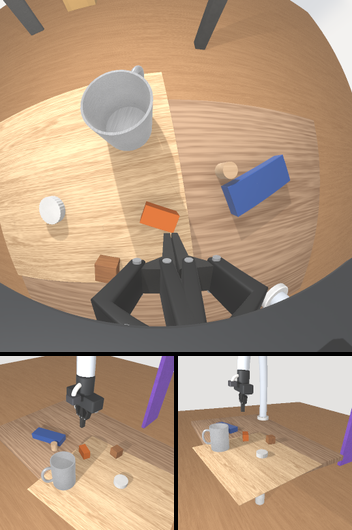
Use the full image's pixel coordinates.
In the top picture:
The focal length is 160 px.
Operator check: the cap left or right of TCP? Going by the photo, left.
Operator check: the mug left or right of TCP? Going by the photo, left.
How far must I translate sideways so my jaws align with the block at column 159, row 217? A rough figure will do. 8 millimetres left, more or less.
